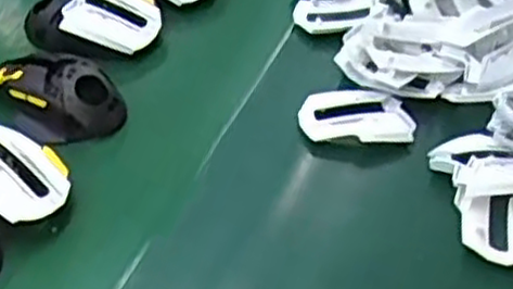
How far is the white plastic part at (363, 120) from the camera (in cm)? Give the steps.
Edge pixels: (297, 117), (412, 118)
True size ~ 8.6 cm
Apparent size = sqrt((412 - 297)**2 + (118 - 117)**2) = 115 px
Focal length ~ 810 px
Distance from the camera = focal length * true size / apparent size = 810 * 8.6 / 115 = 60.6 cm
